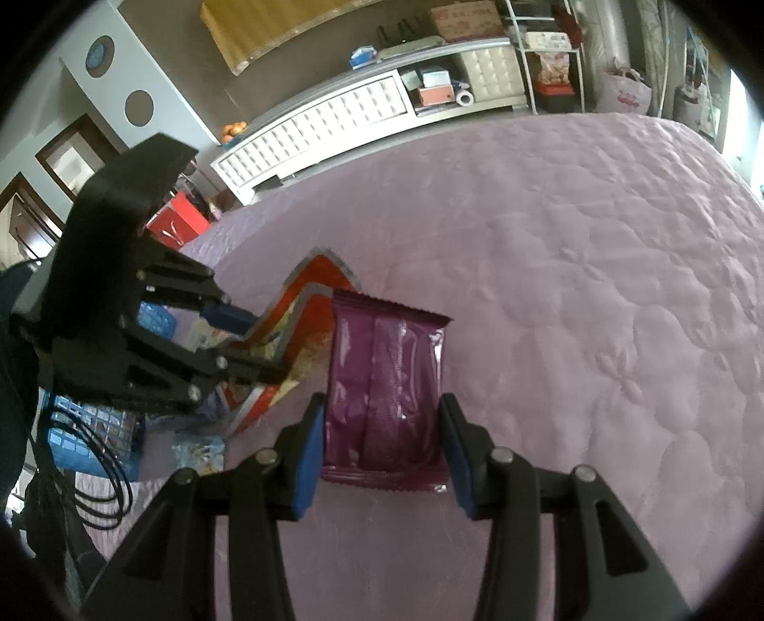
Prompt: What's the minimum gripper opening that fits around the purple snack pack in inches? Answer in JSON.
Response: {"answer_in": 1.7}

Prompt: Quick one: depth of the purple snack pack in inches? Answer in JSON.
Response: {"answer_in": 4.0}

